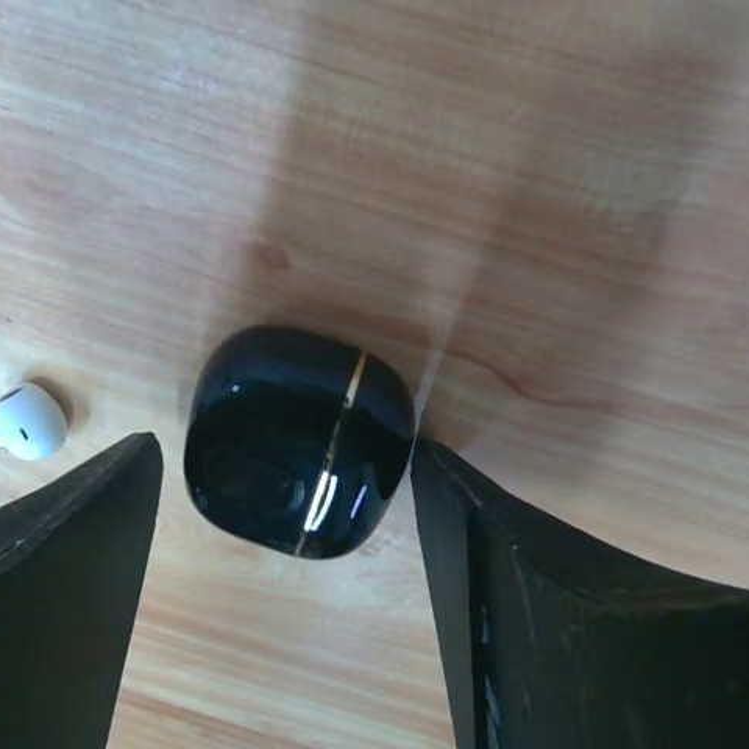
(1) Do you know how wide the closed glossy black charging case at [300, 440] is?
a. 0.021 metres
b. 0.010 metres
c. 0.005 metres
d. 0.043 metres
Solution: d
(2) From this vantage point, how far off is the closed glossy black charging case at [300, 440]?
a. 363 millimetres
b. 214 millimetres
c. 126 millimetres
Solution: c
